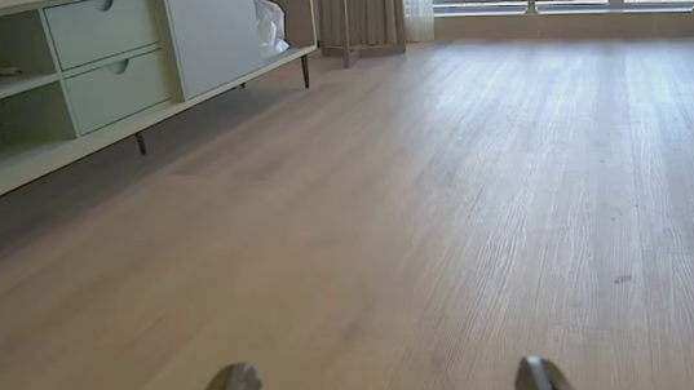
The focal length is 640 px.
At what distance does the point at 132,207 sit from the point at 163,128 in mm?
722

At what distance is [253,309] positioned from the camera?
3.678 feet

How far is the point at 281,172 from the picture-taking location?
1.791m

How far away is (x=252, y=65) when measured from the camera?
7.393ft

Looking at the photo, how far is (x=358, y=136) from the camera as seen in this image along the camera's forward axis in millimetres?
2031

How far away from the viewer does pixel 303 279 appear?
1.206m

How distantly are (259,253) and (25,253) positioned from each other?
0.541 metres

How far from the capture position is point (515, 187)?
152.9 centimetres

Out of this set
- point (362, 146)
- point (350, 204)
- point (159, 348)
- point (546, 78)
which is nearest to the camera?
point (159, 348)

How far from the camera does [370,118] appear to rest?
2221mm

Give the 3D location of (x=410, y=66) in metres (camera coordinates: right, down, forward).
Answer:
(0.286, -0.569, 2.950)

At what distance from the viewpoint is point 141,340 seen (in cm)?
106.8

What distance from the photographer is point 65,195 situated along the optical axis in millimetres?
1758

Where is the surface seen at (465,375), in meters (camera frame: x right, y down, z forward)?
(0.171, 0.260, 0.893)

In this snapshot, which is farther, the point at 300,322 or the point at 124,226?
the point at 124,226

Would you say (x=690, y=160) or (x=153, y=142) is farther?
(x=153, y=142)

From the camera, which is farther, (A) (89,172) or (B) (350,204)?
(A) (89,172)

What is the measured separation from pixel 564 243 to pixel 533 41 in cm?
223.9

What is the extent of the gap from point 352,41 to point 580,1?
1199 mm

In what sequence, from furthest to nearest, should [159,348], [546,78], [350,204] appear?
[546,78] > [350,204] > [159,348]

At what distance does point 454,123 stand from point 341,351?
124.5cm

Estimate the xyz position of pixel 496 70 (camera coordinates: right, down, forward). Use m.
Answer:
(0.624, -0.513, 2.713)

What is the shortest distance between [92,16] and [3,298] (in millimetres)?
718
